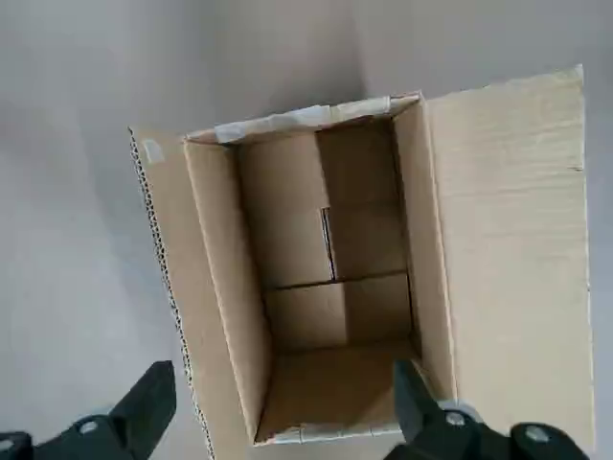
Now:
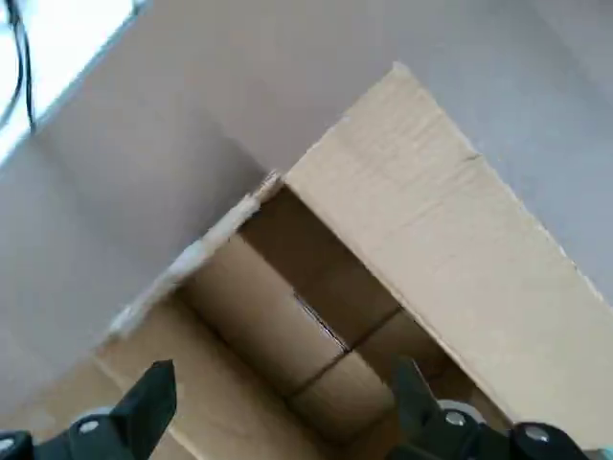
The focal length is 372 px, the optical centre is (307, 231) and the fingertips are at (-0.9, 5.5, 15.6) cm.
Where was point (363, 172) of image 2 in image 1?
[493, 133]
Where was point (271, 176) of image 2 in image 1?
[414, 95]
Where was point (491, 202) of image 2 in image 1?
[565, 211]
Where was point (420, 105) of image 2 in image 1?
[571, 109]
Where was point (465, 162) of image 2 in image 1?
[569, 170]
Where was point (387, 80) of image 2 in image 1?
[561, 75]
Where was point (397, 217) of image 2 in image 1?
[490, 183]
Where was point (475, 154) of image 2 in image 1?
[580, 168]
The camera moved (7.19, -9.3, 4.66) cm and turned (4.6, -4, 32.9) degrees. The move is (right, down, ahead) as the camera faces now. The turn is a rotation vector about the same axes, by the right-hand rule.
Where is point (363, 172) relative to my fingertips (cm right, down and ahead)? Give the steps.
Match in image 1: (493, 133)
Lens distortion: small
Corrected for the turn = (493, 133) rotated by (-4.6, 4, -32.9) degrees = (443, 68)
Parallax in y = 68 - 172 = -104 px
Pixels from centre = 68 - 231 = -163 px
Depth = (focal length * move down - pixels from centre * move ahead) / parallax = (372 * (-9.3) - (-163) * 4.66) / (-104) = (-3459.6 - (-759.58)) / (-104) = -2700.02 / (-104) = 26.0 cm
Right of the camera = (x - centre x) * depth / focal length = (363 - 307) * 26.0 / 372 = 3.9 cm
Down from the camera = (y - centre y) * depth / focal length = (172 - 231) * 26.0 / 372 = -4.1 cm
From the fingertips = (right, down, depth) - fingertips = (3.9, -4.1, 26.0) - (-0.9, 5.5, 15.6) = (4.8, -9.6, 10.4) cm
Between the fingers? no
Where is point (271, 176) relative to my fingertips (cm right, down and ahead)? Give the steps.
Match in image 1: (414, 95)
Lens distortion: small
Corrected for the turn = (414, 95) rotated by (-4.6, 4, -32.9) degrees = (355, 82)
Parallax in y = 82 - 176 = -94 px
Pixels from centre = 82 - 231 = -149 px
Depth = (focal length * move down - pixels from centre * move ahead) / parallax = (372 * (-9.3) - (-149) * 4.66) / (-94) = (-3459.6 - (-694.34)) / (-94) = -2765.26 / (-94) = 29.4 cm
Right of the camera = (x - centre x) * depth / focal length = (271 - 307) * 29.4 / 372 = -2.8 cm
Down from the camera = (y - centre y) * depth / focal length = (176 - 231) * 29.4 / 372 = -4.3 cm
From the fingertips = (right, down, depth) - fingertips = (-2.8, -4.3, 29.4) - (-0.9, 5.5, 15.6) = (-1.9, -9.8, 13.8) cm
Between the fingers? no
